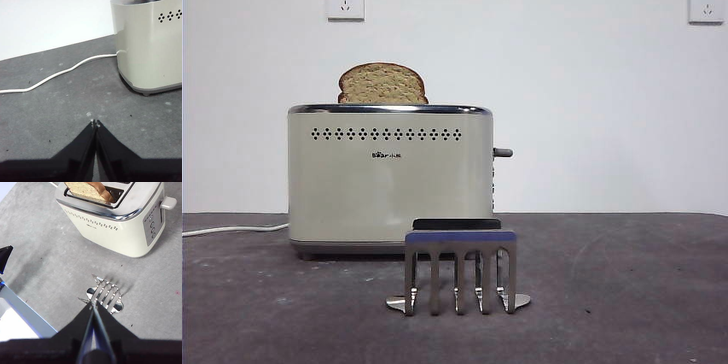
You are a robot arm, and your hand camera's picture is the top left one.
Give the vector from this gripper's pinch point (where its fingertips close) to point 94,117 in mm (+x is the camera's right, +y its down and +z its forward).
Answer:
(3, 22, 189)

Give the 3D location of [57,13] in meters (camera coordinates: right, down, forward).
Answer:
(-0.129, -0.299, 0.670)

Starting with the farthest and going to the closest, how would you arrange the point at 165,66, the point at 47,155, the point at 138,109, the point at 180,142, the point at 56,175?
the point at 138,109 → the point at 165,66 → the point at 47,155 → the point at 180,142 → the point at 56,175

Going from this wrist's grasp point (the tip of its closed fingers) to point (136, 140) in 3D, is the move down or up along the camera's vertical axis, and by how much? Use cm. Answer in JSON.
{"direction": "down", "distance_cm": 4.8}

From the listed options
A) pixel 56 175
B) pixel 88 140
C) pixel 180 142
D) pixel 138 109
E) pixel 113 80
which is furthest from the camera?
pixel 113 80

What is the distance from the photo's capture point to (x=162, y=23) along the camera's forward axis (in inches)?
9.96

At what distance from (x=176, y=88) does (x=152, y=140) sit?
0.141m

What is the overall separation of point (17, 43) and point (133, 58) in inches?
22.32

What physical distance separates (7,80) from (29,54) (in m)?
0.218

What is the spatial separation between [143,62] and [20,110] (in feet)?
0.930

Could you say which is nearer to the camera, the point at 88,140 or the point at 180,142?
the point at 88,140

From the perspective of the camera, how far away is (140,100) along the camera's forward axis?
335 millimetres

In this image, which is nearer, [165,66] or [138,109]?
[165,66]

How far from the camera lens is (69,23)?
694 millimetres

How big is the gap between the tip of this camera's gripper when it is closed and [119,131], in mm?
159

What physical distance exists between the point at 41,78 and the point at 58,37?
281 millimetres

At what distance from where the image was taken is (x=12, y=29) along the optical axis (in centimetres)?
67.9

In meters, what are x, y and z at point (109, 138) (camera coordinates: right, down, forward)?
(0.011, 0.027, 0.099)

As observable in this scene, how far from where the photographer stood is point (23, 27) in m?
0.681

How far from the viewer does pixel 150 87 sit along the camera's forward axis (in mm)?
318

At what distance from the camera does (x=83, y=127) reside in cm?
30.6

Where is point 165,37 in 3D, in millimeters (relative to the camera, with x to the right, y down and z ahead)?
(115, -83, 265)

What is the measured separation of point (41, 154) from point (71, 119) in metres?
0.083

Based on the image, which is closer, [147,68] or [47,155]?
[47,155]

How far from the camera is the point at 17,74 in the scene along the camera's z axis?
1.869 ft

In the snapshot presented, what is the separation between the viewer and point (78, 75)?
1.580ft

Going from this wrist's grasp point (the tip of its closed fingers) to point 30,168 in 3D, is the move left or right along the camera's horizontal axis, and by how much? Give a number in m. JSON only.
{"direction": "left", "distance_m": 0.022}
